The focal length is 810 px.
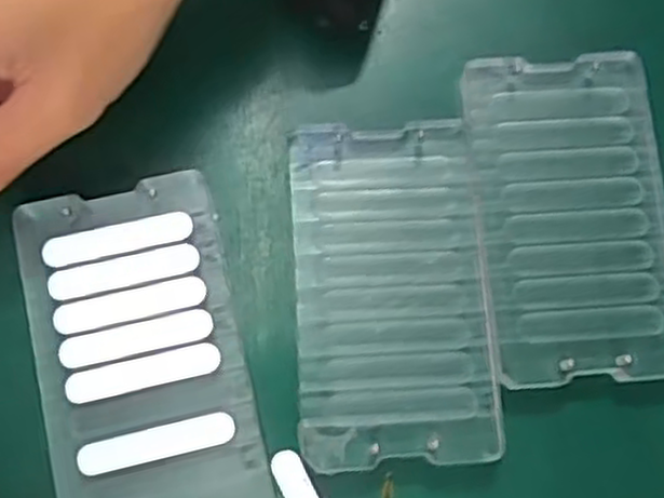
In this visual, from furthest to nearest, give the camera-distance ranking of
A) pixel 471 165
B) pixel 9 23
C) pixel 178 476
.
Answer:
pixel 471 165 > pixel 178 476 > pixel 9 23

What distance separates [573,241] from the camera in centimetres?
28.9

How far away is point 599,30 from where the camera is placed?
0.32 m

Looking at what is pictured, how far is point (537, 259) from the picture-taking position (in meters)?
0.29

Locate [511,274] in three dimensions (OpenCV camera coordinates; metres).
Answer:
(0.064, 0.009, 0.285)

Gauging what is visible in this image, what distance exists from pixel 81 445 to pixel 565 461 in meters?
0.17

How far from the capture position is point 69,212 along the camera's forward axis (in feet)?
0.93

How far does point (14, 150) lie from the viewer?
0.853 feet

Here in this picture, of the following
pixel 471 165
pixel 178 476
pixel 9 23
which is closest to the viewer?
pixel 9 23

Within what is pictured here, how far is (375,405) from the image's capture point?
0.891ft

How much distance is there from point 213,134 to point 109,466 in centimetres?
12.6

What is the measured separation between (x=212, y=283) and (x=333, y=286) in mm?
42

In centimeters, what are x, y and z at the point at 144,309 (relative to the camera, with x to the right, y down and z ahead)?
(-6.4, 2.1, 27.7)

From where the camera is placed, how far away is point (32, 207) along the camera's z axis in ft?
0.93

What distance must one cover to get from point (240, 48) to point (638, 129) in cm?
15.5

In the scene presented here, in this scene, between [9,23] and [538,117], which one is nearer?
[9,23]

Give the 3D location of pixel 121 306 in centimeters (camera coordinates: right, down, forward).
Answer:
(-7.2, 2.0, 27.7)

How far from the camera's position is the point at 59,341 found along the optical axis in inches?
10.76

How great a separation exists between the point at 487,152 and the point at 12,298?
179 mm

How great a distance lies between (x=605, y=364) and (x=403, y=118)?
116 mm

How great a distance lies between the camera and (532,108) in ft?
0.99

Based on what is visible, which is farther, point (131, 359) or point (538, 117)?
point (538, 117)
